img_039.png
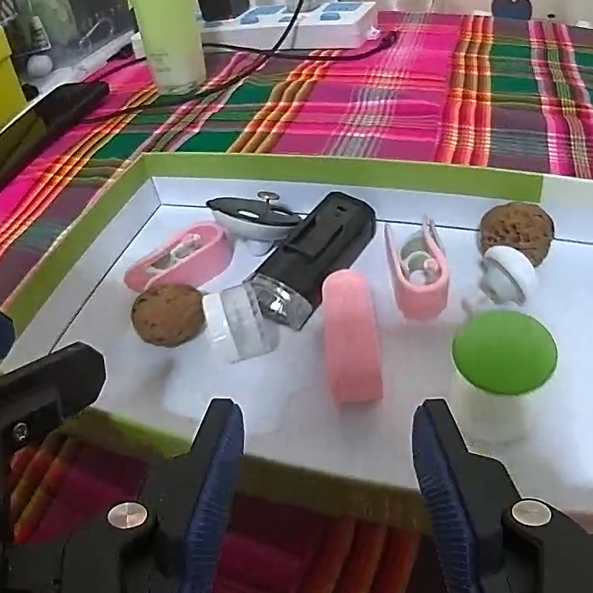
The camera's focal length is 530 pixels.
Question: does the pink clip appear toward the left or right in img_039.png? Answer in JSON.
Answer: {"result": "left"}

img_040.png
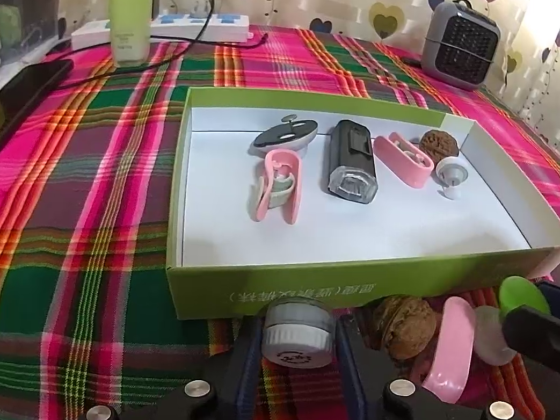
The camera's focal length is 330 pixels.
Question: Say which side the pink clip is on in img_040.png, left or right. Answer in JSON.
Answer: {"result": "right"}

